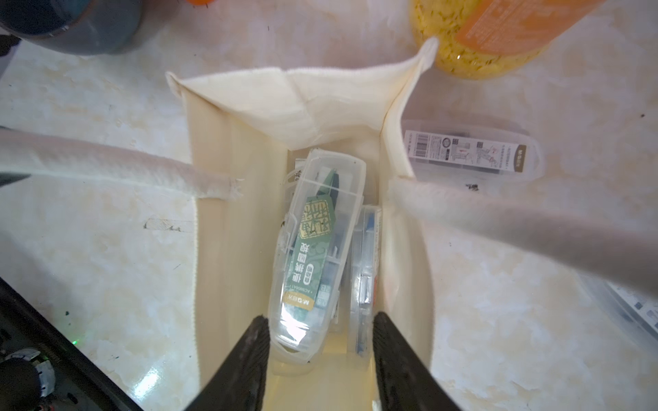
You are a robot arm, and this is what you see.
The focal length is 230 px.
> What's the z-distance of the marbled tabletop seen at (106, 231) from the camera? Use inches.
10.8
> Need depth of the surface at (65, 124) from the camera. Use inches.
11.0
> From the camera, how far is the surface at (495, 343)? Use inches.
9.2
